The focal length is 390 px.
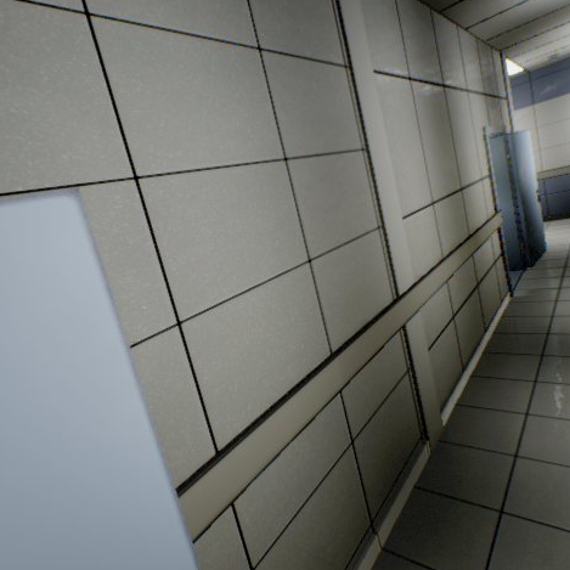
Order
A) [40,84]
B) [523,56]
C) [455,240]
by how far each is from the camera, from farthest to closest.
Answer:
[523,56], [455,240], [40,84]

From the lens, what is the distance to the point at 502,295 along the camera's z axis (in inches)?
202

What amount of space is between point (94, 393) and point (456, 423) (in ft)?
9.70

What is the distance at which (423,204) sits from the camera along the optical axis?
3.19 m

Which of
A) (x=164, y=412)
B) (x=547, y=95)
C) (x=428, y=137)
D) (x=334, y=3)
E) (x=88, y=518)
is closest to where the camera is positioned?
(x=88, y=518)

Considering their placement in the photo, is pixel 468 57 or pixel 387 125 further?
pixel 468 57

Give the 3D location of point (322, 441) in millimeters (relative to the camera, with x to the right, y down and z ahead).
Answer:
(167, 735, 1874)

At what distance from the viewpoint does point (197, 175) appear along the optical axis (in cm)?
137

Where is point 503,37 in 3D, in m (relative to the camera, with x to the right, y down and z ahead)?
(2.87, -3.30, 5.40)

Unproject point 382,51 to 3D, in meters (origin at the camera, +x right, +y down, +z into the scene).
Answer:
(0.67, -1.64, 2.77)

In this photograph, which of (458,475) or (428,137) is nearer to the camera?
(458,475)

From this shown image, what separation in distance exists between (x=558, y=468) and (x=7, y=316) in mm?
2984

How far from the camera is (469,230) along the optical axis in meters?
4.19

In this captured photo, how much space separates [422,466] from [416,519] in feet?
1.43

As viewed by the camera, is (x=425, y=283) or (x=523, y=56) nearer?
(x=425, y=283)

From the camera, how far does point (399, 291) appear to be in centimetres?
263

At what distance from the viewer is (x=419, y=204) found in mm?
3125

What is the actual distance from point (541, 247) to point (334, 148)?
6.13 meters

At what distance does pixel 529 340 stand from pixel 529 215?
3101 millimetres

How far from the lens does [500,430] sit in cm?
294

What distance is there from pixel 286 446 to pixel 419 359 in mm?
1536

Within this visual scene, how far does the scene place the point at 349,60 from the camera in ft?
7.65

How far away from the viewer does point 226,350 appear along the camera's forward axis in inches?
56.2
